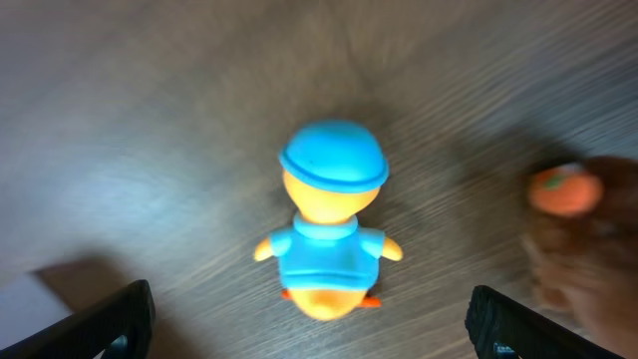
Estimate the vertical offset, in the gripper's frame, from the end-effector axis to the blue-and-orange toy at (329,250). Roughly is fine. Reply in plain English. The up/down offset of the blue-and-orange toy at (329,250) from the tool axis, in the gripper frame, is 1 in down.
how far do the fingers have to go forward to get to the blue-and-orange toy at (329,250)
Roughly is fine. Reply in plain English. Along where the gripper points, the separation between its tips and the blue-and-orange toy at (329,250) is 2 in.
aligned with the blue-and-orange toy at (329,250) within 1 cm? No.
